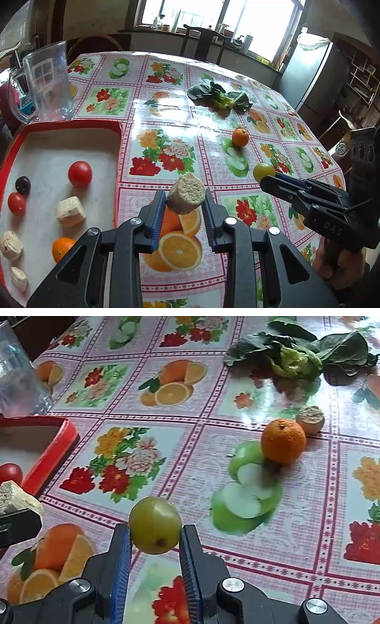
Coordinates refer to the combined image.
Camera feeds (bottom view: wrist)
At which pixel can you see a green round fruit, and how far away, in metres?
[156, 525], 0.119 metres

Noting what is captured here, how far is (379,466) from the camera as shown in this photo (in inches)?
7.34

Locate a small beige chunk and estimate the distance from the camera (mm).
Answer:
[310,419], 213 mm

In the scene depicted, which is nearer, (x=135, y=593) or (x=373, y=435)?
(x=135, y=593)

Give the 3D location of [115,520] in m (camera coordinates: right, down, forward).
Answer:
(-0.058, 0.040, 0.211)

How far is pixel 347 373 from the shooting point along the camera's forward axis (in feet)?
0.809

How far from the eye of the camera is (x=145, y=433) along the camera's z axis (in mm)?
273

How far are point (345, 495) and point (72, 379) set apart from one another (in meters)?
0.405

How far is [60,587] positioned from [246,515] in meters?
0.141

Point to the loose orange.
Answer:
(283, 441)

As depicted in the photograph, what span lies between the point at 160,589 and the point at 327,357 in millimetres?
278

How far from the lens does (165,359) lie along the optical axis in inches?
13.97

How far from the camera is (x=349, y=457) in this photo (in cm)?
20.0

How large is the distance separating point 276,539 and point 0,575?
22.4 centimetres

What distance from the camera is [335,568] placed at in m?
0.150

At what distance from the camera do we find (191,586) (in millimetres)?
86

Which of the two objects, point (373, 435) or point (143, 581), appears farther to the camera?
point (373, 435)

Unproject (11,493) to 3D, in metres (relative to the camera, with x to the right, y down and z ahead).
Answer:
(-0.107, 0.015, 0.144)

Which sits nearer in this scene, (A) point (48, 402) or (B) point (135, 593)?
(B) point (135, 593)

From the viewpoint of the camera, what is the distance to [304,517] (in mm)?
178
